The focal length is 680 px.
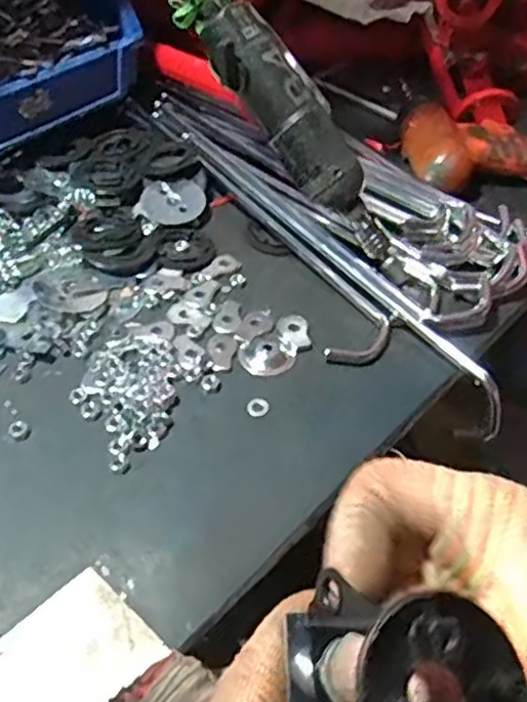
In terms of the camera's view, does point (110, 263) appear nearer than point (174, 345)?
No

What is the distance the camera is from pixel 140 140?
54.3cm

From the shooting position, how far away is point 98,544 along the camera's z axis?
31.7cm

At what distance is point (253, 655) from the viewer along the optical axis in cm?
20.7

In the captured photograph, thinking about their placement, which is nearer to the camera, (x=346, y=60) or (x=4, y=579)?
(x=4, y=579)

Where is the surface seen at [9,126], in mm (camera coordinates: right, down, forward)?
(-186, -165, 492)

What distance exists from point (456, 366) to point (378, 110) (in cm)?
31.1

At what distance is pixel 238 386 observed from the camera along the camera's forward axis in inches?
15.35

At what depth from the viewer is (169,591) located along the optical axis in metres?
0.306

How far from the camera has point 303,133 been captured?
1.368ft

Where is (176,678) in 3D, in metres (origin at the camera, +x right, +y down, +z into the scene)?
(-0.032, 0.121, 0.250)

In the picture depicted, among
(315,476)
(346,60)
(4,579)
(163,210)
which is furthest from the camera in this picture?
(346,60)

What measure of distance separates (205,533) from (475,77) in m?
0.505

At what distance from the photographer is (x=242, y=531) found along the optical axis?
1.088 ft

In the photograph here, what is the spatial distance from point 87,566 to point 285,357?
16.7 centimetres

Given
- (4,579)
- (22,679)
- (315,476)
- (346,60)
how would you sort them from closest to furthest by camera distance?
(22,679) → (4,579) → (315,476) → (346,60)

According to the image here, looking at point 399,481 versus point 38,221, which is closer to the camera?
point 399,481

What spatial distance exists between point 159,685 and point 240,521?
9.8 centimetres

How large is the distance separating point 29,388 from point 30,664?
15.5 cm

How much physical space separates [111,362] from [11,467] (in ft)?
0.273

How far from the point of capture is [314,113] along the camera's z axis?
0.422 m

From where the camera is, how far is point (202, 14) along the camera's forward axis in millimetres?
418

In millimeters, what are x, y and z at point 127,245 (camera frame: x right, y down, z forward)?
(-93, -72, 461)
